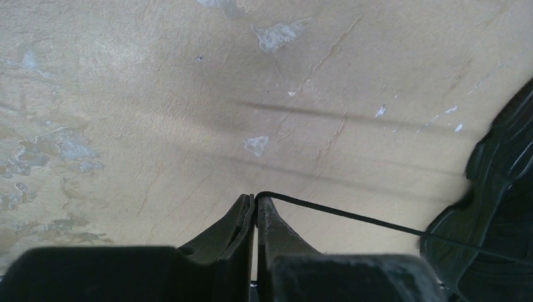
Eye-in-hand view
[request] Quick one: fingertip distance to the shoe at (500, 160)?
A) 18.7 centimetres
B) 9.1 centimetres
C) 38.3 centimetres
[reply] A) 18.7 centimetres
